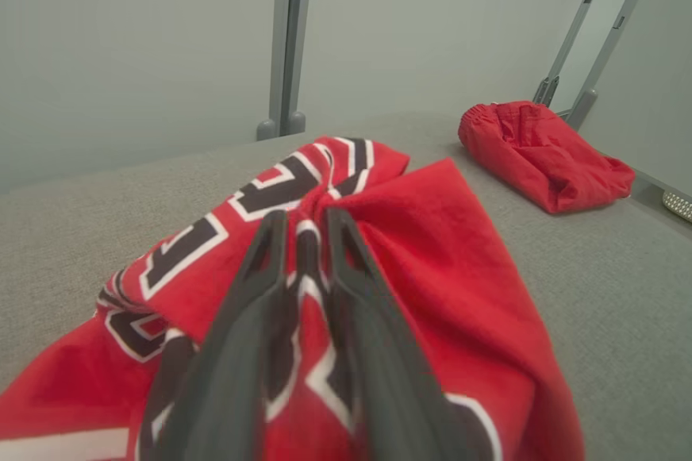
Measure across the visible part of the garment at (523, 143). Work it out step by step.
True size ≈ 16.4 cm
Edge pixels: (473, 107), (607, 203)
Size in the image = √((607 - 473)² + (203 - 107)²) = 165 px
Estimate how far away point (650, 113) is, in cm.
100.5
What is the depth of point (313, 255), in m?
0.092
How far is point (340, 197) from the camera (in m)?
0.108
